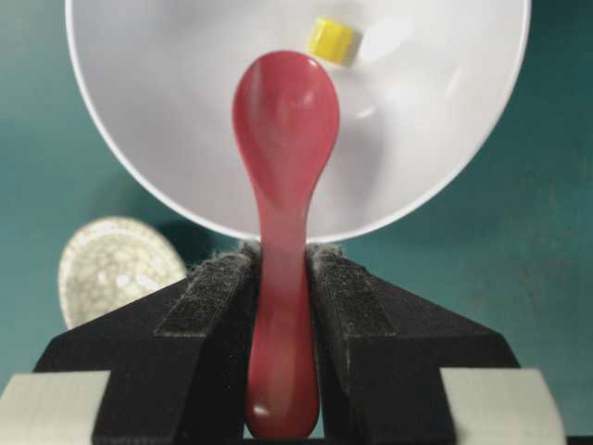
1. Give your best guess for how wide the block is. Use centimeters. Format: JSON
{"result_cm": 2.1}
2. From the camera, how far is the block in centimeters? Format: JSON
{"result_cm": 24.2}
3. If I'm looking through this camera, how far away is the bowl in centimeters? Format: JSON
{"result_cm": 22.0}
